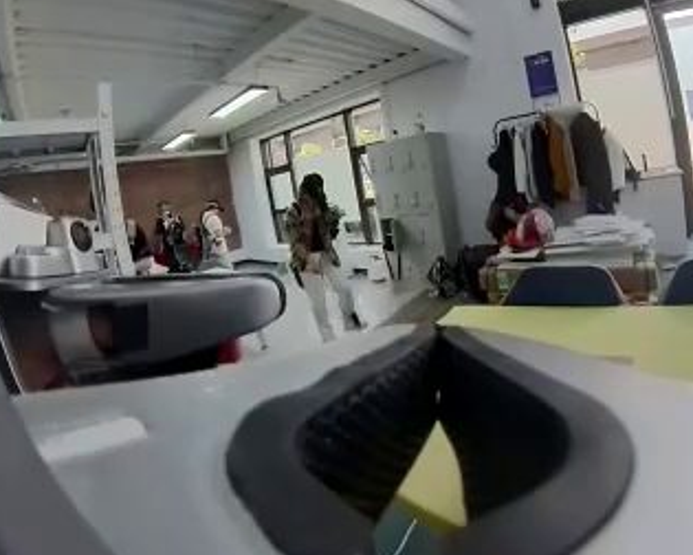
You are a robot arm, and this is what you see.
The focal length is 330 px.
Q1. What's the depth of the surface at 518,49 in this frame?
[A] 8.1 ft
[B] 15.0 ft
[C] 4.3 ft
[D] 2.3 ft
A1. A

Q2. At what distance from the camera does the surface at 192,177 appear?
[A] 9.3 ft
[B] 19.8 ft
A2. B

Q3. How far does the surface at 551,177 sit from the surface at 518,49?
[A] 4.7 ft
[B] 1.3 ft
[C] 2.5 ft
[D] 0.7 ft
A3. A

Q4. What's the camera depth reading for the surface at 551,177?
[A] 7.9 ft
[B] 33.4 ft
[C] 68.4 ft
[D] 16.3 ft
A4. A

